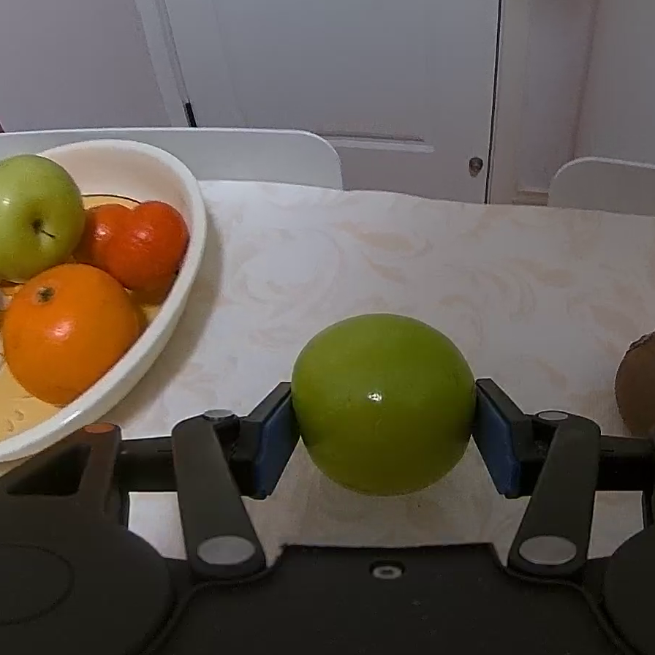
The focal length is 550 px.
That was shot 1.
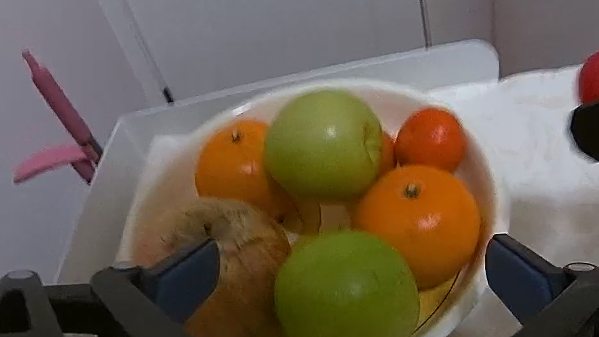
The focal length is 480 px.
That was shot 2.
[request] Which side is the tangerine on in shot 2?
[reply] right
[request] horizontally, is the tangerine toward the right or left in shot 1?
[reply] left
